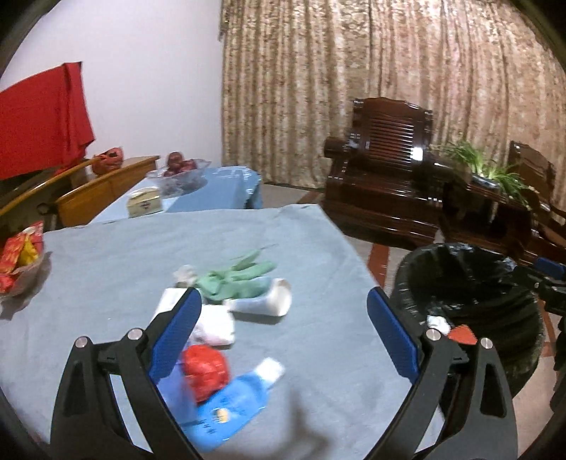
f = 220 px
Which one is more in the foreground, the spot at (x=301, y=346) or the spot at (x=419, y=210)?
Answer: the spot at (x=301, y=346)
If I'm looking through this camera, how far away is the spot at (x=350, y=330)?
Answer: about 25cm
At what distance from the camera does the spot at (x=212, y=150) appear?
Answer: about 234cm
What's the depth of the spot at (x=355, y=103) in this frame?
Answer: about 153cm
